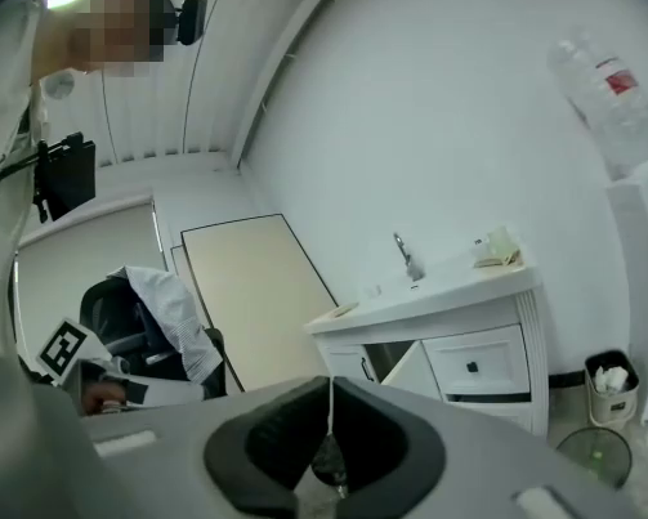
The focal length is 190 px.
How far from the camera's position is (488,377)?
15.06 inches

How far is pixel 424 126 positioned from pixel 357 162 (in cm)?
41.9

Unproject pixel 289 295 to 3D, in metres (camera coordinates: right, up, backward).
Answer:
(-0.259, -0.264, -1.408)

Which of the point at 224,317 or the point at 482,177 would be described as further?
the point at 224,317

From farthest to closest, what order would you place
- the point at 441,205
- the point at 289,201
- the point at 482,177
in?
1. the point at 289,201
2. the point at 441,205
3. the point at 482,177

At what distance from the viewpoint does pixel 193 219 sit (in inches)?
69.55

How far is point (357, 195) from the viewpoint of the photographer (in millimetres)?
1130

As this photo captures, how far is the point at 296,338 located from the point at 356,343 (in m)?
0.61

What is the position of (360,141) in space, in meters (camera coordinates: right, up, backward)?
(0.197, 0.673, -1.014)

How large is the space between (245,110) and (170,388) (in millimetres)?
2258

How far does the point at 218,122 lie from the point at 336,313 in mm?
2263

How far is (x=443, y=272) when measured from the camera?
77.5 centimetres

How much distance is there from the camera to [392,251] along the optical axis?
3.425 feet

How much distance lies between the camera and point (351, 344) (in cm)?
79.9

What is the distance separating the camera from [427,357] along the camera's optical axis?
1.746 feet

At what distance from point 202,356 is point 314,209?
1.25 metres

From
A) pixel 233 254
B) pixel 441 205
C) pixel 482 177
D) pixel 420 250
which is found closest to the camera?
pixel 482 177

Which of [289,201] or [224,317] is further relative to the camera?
[289,201]

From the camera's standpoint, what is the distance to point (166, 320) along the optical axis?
350mm

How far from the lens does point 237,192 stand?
215.3 centimetres

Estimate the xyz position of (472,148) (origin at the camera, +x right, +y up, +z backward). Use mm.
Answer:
(588, 464, -621)

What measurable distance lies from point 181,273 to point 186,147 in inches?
58.12
